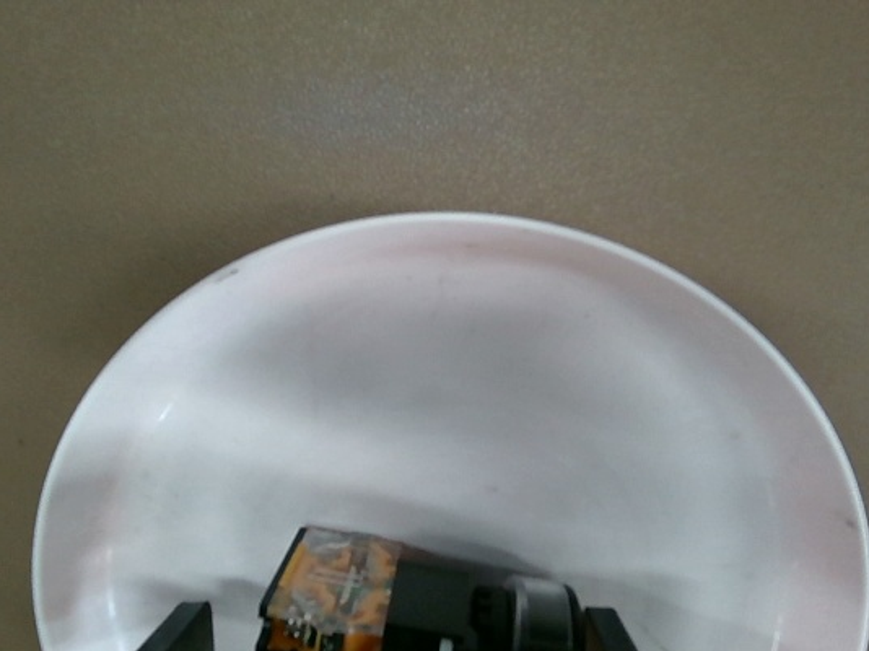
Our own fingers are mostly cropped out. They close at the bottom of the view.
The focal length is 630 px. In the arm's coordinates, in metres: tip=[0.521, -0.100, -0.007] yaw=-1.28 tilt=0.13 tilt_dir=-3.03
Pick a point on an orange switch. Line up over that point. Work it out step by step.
Orange switch: at (409, 646)
Going straight down, the gripper lands at: (403, 622)
Offset right in the picture: about 0.005 m
Offset up in the picture: about 0.019 m (measured parallel to the ground, though from here the point appears below the landing spot)
Picture right, in the arm's axes = (cos(yaw), sin(yaw)) = (cos(-1.28), sin(-1.28)) = (0.287, -0.958)
Picture up, in the arm's axes = (-sin(yaw), cos(yaw)) = (0.958, 0.287)
Move = offset right * picture right + offset up * picture up = 0.005 * (0.287, -0.958) + 0.019 * (0.958, 0.287) = (0.020, 0.001) m
Goal = tip + move = (0.521, -0.100) + (0.020, 0.001) = (0.541, -0.099) m
Distance to move = sqrt(0.020^2 + 0.001^2) = 0.02002 m
Lined up before the move (within 0.02 m)? 0.02002 >= 0.02, so no
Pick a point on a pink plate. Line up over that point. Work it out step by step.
Pink plate: at (458, 406)
Going straight down, the gripper lands at: (403, 622)
Offset right in the picture: about 0.015 m
Offset up in the picture: about 0.060 m
Picture right, in the arm's axes = (cos(yaw), sin(yaw)) = (cos(-1.28), sin(-1.28)) = (0.287, -0.958)
Picture up, in the arm's axes = (-sin(yaw), cos(yaw)) = (0.958, 0.287)
Move = offset right * picture right + offset up * picture up = 0.015 * (0.287, -0.958) + 0.060 * (0.958, 0.287) = (0.062, 0.003) m
Goal = tip + move = (0.521, -0.100) + (0.062, 0.003) = (0.583, -0.097) m
Distance to move = sqrt(0.062^2 + 0.003^2) = 0.062 m
Lined up before the move (within 0.02 m)? 0.062 >= 0.02, so no
